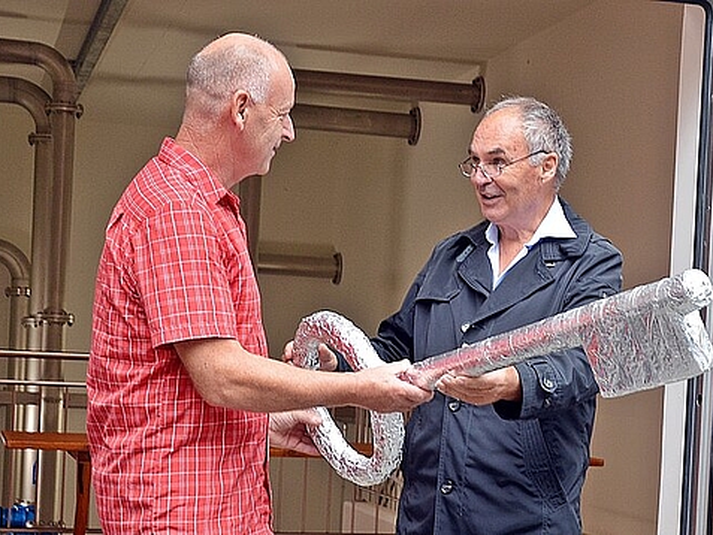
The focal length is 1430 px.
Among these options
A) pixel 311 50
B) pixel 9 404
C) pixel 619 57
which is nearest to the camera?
pixel 619 57

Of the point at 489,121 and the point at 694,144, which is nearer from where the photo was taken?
the point at 489,121

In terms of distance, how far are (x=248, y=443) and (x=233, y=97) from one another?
502 mm

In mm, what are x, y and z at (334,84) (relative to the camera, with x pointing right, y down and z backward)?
(-106, -863, -6734)

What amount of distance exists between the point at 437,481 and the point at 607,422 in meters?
3.30

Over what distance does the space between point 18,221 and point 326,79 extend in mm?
2853

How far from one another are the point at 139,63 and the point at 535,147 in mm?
5012

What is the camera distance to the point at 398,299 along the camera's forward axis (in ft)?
27.3

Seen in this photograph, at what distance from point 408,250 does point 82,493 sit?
3.40m

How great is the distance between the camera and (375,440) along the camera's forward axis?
2352 mm

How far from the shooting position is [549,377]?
2.22 m

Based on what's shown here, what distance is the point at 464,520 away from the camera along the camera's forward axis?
7.88 feet

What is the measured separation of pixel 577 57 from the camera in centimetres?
599

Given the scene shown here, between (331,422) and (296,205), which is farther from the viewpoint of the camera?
(296,205)

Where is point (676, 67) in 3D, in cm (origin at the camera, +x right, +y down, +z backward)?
(112, -70, -506)

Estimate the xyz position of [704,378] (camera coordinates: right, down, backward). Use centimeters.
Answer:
(73, 23, -301)

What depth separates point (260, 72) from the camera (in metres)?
2.06

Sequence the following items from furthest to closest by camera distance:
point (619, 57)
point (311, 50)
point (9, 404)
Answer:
point (9, 404), point (311, 50), point (619, 57)

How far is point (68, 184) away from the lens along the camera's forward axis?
7.58 m

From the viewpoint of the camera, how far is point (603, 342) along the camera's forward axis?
1951mm

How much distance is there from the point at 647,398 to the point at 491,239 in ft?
9.36

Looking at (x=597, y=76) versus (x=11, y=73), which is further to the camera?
(x=11, y=73)

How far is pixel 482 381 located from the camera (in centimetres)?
211
